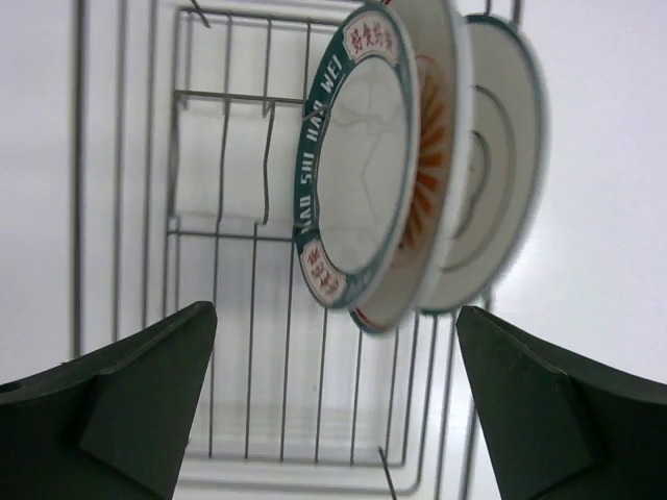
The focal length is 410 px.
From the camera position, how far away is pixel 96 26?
33.7 cm

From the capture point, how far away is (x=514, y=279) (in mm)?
371

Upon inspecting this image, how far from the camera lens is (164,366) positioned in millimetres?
107

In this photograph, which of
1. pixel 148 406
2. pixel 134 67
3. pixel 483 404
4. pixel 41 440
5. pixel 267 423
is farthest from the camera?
pixel 267 423

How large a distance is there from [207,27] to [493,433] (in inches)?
14.17

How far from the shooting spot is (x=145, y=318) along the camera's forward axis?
368 millimetres

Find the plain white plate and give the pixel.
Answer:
(501, 168)

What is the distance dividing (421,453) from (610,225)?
0.273 meters

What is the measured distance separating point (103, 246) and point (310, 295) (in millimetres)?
188

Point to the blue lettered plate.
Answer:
[354,177]

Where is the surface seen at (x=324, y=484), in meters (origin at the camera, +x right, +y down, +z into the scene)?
(-0.016, 0.219, 0.387)

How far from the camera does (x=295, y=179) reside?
32.4 centimetres

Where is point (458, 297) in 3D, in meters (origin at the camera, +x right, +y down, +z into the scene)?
(0.059, 0.021, 0.207)

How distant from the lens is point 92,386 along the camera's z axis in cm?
7.7

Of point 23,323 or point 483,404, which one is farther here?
point 23,323

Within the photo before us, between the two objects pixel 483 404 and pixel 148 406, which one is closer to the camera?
pixel 148 406

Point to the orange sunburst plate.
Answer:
(430, 156)

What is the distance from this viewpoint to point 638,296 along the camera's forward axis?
1.233ft

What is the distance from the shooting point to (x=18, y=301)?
0.364 m
